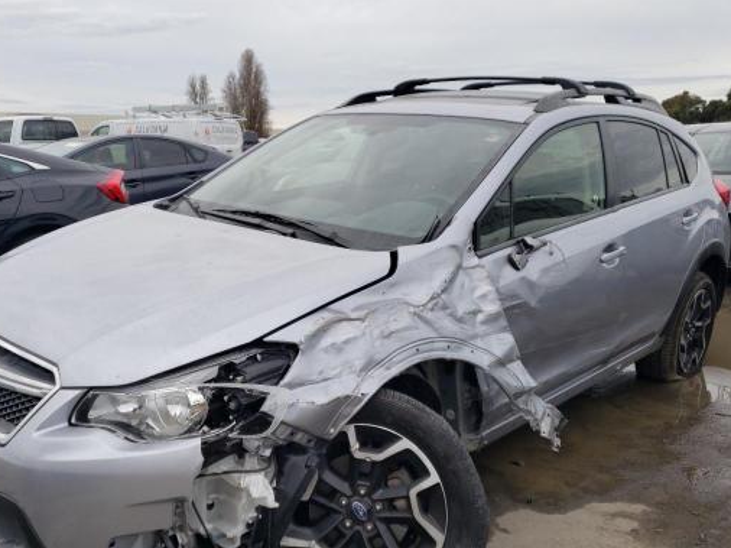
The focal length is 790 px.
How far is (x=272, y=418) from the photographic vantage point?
90.9 inches

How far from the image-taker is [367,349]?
8.27 ft

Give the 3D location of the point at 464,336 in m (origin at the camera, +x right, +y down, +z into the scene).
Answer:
(0.35, 0.22, 2.83)

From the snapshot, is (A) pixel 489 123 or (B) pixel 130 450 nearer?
(B) pixel 130 450

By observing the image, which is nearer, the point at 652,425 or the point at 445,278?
the point at 445,278

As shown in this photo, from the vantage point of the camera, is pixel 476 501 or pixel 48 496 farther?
pixel 476 501

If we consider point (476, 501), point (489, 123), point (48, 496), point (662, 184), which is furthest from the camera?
point (662, 184)

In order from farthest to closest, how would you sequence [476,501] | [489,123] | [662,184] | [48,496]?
[662,184]
[489,123]
[476,501]
[48,496]

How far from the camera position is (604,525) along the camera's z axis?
11.1 feet

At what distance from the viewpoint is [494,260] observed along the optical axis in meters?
3.16

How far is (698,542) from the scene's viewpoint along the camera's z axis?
3273mm

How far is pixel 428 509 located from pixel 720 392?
333 cm

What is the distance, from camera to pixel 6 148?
20.3 ft

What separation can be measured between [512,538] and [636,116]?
249 cm

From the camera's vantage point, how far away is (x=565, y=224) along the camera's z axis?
144 inches

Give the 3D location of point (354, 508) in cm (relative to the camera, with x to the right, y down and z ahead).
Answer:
(-3, 75, 252)

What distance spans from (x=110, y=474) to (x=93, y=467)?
0.17ft

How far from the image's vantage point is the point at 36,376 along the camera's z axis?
2.31m

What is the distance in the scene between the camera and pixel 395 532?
257 centimetres

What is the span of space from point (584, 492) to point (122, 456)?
2336mm

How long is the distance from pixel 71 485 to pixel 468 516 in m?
1.21

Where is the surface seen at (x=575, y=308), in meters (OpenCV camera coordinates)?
(0.94, 0.16, 3.58)

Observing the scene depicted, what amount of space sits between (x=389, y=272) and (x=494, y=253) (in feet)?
2.01
